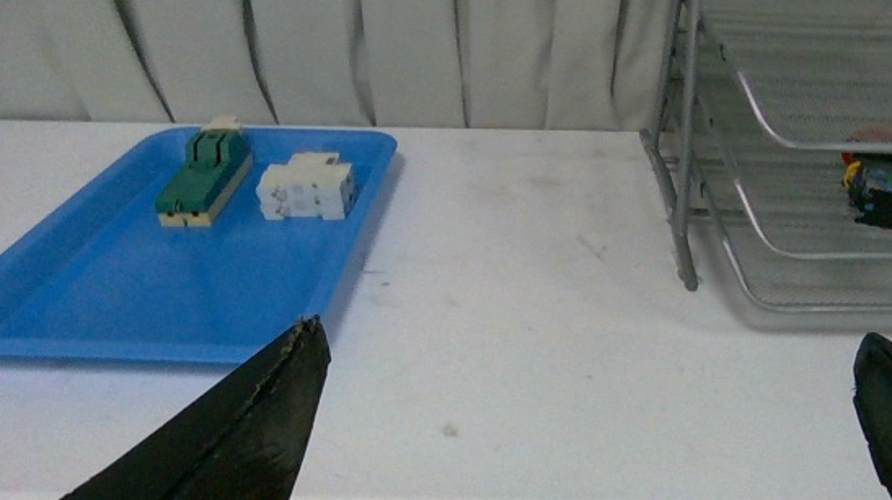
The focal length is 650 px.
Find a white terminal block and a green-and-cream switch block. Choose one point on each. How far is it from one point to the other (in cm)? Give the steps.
White terminal block: at (305, 191), depth ≈ 56.7 cm
Green-and-cream switch block: at (204, 176), depth ≈ 59.1 cm
Offset in the image plane ≈ 10.2 cm
Depth offset = 59.1 - 56.7 = 2.4 cm
Distance = √(offset in the image plane² + depth offset²) = √(10.2² + 2.4²) = 10.5 cm
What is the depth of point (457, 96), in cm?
72.2
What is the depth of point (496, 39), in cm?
68.0
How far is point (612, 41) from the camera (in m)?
0.674
